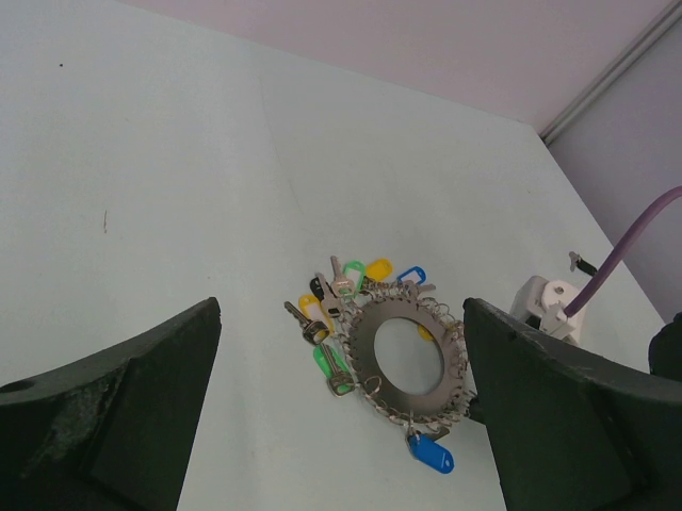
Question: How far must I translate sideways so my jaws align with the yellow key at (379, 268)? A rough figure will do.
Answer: 0.04 metres to the right

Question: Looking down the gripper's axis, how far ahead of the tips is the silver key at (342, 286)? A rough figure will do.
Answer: 0.18 metres

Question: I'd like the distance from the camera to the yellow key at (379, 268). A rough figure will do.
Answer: 0.49 metres

